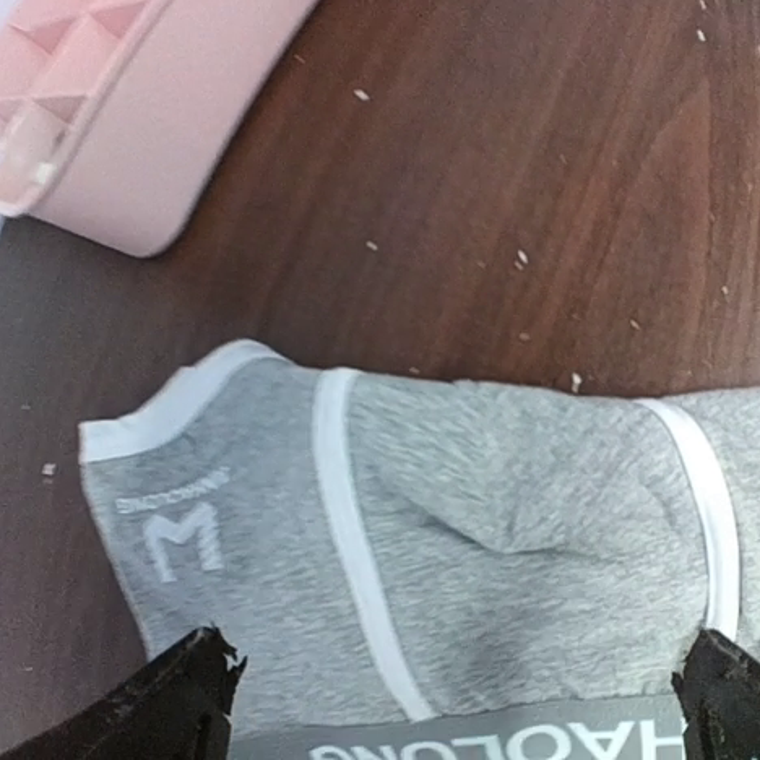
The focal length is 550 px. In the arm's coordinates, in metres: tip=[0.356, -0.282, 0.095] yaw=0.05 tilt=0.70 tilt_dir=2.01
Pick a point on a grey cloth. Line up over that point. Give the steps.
Grey cloth: pixel (530, 517)
Where the gripper would land: (522, 609)
Error right in the picture ≈ 0.003 m
Error up in the picture ≈ 0.028 m
Picture right, in the arm's axes = (cos(yaw), sin(yaw)) = (cos(0.05), sin(0.05)) = (0.999, 0.050)
Picture up, in the arm's axes = (-sin(yaw), cos(yaw)) = (-0.050, 0.999)
Move = error right · picture right + error up · picture up = 0.003 · (0.999, 0.050) + 0.028 · (-0.050, 0.999) = (0.002, 0.028) m
Goal = tip + move = (0.356, -0.282) + (0.002, 0.028) = (0.358, -0.254) m
Length of the move = √(0.002² + 0.028²) = 0.028 m
Lined up to begin with (within 0.02 m)? 0.028 ≥ 0.02, so no
